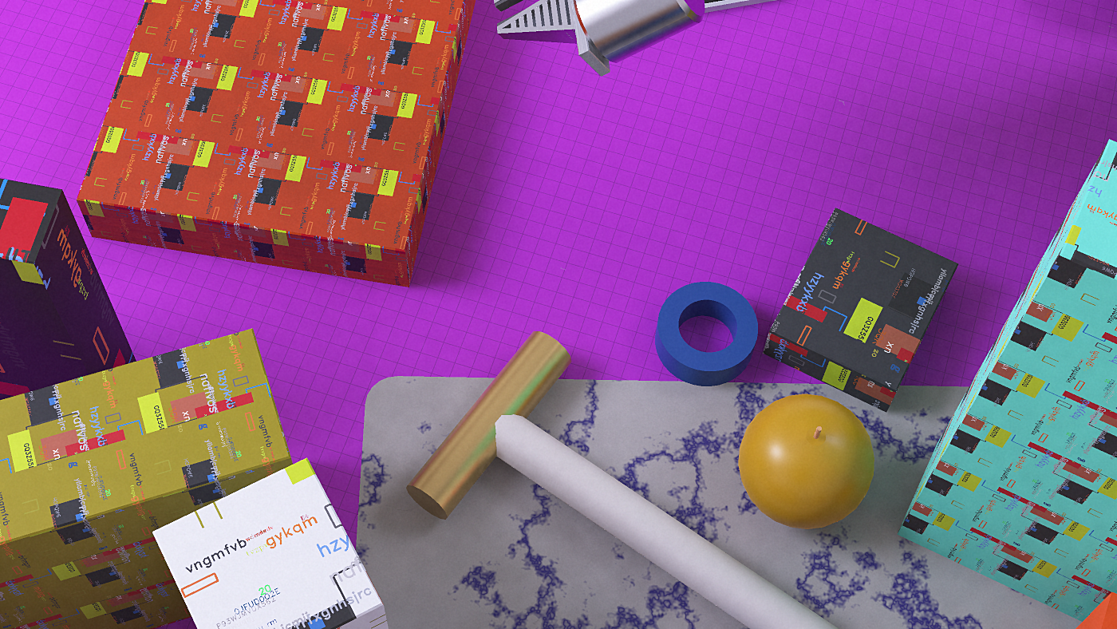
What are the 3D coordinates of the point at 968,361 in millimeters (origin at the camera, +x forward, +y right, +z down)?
(951, 226, 26)

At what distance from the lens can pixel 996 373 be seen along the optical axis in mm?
726

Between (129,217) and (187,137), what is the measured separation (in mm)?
54

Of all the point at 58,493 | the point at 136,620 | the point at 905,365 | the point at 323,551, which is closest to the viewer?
the point at 323,551

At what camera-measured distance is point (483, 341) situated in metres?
0.948

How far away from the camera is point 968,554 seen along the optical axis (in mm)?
881

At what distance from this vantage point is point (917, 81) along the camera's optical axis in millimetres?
1036

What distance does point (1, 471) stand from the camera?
73.8 centimetres

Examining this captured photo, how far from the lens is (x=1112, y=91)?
3.402 ft

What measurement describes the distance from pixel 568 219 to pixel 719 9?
0.175 metres

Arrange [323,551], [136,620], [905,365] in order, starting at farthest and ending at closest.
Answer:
[905,365], [136,620], [323,551]

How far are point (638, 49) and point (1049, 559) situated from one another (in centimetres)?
31.8

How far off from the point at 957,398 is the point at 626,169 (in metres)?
0.228

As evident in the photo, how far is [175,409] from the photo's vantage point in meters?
0.753

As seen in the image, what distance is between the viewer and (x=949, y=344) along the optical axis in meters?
0.955

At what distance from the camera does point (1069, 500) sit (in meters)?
0.786

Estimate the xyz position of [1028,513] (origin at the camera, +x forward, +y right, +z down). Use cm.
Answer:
(81.5, 22.1, 9.4)

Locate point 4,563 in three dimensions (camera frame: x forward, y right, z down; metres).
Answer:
(0.740, -0.237, 0.106)

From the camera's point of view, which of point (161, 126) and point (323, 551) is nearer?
point (323, 551)

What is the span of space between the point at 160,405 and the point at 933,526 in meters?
0.388

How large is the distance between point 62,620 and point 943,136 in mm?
562

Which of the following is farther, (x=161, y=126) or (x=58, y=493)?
(x=161, y=126)
